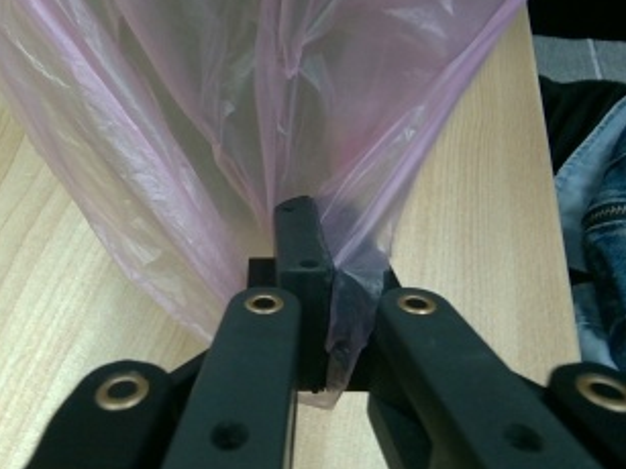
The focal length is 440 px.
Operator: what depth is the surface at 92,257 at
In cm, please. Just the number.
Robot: 16.8
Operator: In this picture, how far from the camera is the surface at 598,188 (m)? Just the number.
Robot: 0.296
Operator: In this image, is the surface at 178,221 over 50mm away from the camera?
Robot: Yes
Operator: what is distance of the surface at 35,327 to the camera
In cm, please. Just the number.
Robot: 15.0
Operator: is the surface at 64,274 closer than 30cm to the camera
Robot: Yes
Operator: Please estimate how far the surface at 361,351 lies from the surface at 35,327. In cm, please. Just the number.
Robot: 12.6
